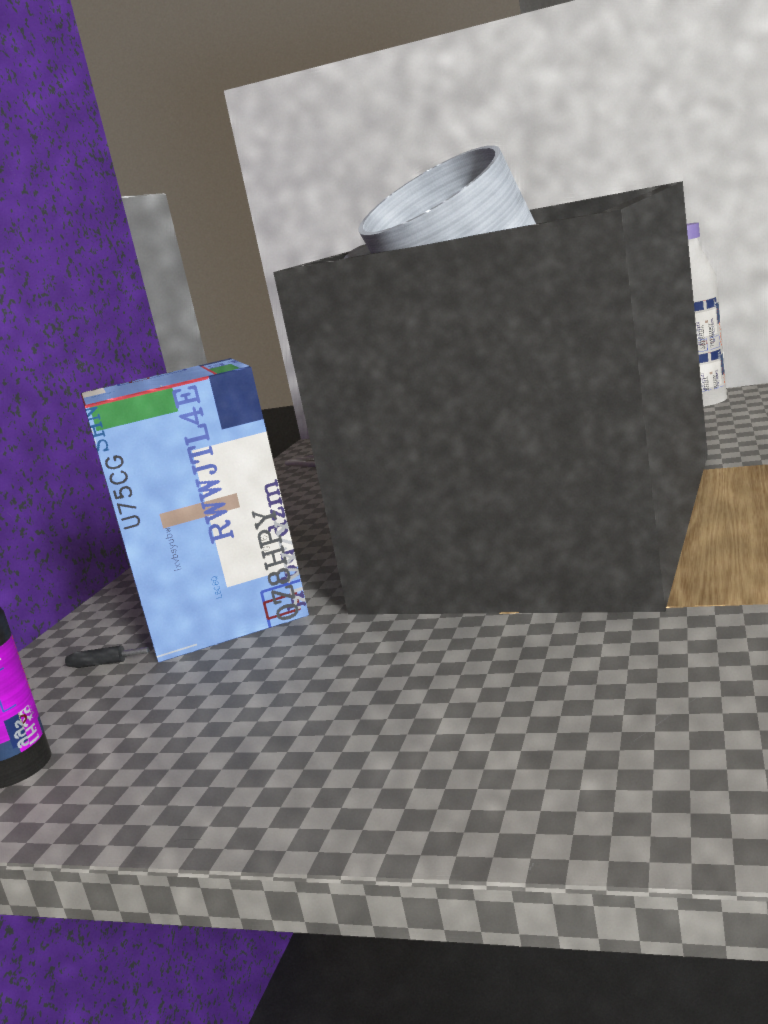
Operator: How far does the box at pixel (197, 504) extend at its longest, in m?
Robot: approximately 0.173 metres
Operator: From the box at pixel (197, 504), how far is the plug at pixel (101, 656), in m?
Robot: approximately 0.120 metres
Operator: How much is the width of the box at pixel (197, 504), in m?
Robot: approximately 0.100 metres
